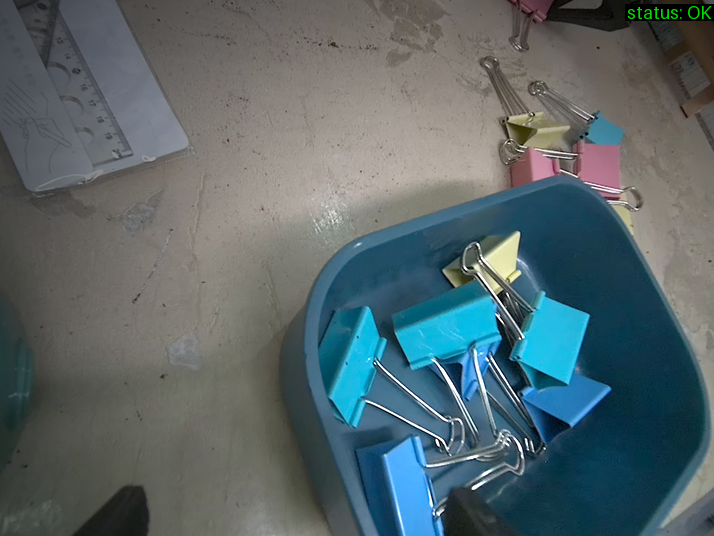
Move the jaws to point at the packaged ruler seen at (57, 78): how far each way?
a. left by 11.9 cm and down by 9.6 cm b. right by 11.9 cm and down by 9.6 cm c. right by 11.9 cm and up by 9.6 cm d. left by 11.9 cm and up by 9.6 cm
d

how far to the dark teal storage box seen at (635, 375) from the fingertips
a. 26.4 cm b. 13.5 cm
a

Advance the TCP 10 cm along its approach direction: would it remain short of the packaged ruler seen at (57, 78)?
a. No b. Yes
b

